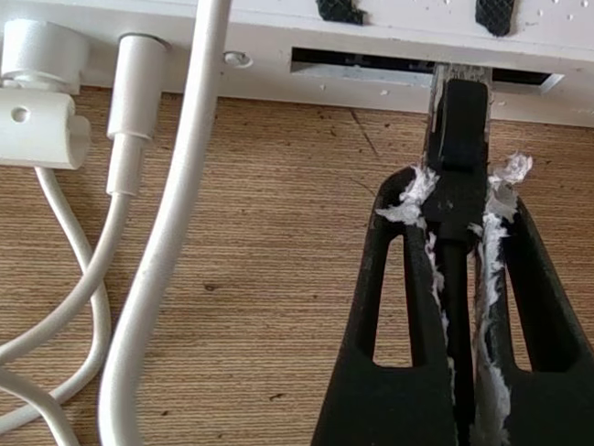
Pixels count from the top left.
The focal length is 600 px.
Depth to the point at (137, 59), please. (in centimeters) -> approx. 11.0 centimeters
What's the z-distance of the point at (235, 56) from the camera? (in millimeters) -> approx. 117 millimeters
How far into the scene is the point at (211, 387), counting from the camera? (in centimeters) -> approx. 12.1 centimeters
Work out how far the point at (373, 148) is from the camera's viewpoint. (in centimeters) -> approx. 13.3 centimeters
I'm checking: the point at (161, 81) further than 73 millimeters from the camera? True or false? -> true
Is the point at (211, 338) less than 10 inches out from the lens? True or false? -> true
